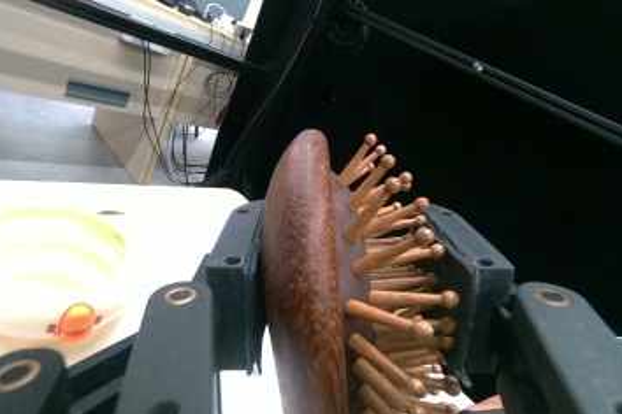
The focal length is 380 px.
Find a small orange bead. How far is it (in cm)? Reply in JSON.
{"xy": [74, 320], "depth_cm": 20.0}
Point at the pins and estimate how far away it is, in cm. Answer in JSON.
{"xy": [397, 264], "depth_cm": 9.2}
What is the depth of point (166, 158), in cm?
172.2
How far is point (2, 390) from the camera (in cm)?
5.3
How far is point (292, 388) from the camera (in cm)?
7.4
